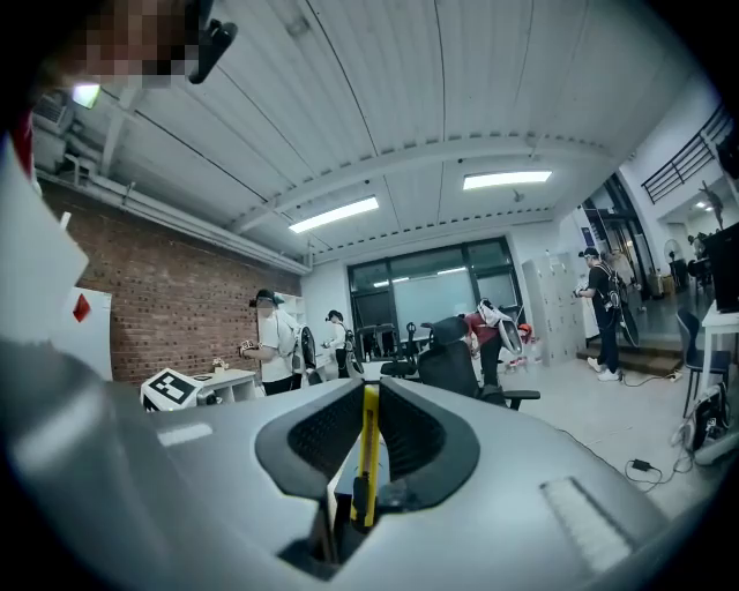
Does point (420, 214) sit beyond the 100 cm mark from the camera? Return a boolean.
True
